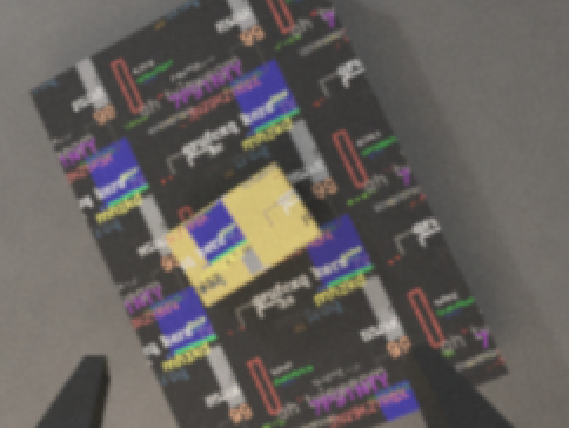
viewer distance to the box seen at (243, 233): 0.309 meters.
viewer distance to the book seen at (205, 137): 0.341 meters.
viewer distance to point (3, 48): 0.387 meters.
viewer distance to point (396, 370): 0.328 meters.
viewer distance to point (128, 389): 0.367 meters.
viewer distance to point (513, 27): 0.373 meters.
